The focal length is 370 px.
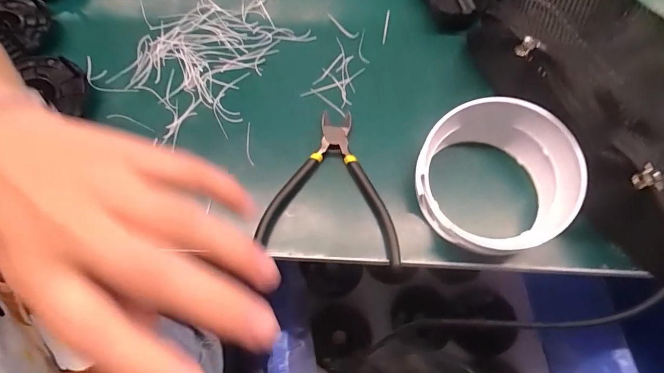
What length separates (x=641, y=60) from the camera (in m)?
0.275

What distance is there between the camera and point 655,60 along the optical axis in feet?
0.892

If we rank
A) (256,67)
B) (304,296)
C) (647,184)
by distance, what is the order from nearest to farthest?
(647,184), (256,67), (304,296)

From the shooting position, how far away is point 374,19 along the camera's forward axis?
38.5cm

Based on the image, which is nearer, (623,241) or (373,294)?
(623,241)

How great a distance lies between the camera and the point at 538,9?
1.024 ft

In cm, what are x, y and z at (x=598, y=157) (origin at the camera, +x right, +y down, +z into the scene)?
(19.7, -2.1, 27.0)

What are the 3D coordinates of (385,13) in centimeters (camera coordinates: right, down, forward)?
(5.8, -18.6, 39.2)

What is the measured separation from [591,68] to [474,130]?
9.7 centimetres

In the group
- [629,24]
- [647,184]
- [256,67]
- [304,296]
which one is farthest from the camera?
[304,296]

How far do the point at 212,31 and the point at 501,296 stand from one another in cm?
57.4

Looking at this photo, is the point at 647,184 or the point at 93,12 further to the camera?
the point at 93,12

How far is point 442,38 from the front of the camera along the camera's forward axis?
1.271ft

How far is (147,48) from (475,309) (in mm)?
605

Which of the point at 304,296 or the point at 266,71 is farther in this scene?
the point at 304,296

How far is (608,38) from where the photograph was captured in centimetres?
29.5

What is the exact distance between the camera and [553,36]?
1.024 feet

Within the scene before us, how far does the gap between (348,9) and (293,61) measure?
9.4cm

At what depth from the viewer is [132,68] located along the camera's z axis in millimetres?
374

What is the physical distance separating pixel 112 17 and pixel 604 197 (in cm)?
50.2

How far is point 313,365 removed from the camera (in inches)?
19.19

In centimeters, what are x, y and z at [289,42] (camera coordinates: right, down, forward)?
(-4.5, -15.2, 38.6)

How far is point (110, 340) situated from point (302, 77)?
0.982 feet
